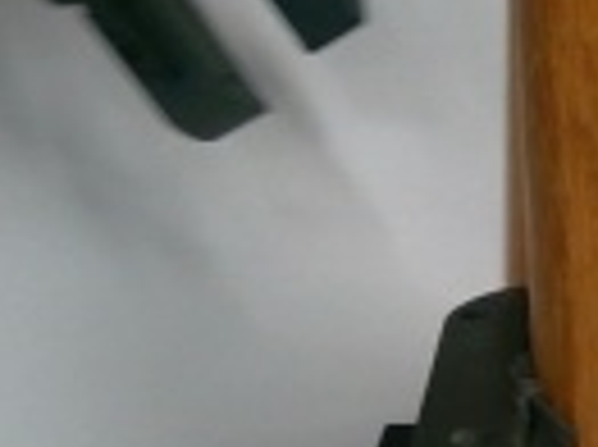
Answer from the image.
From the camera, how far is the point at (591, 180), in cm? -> 8.9cm
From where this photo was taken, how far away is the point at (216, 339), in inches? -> 10.4in
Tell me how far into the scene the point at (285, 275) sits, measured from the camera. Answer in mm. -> 276mm
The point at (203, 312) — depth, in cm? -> 26.9cm
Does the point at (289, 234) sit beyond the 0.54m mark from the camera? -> nope
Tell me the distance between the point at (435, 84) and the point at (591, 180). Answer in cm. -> 23.4cm
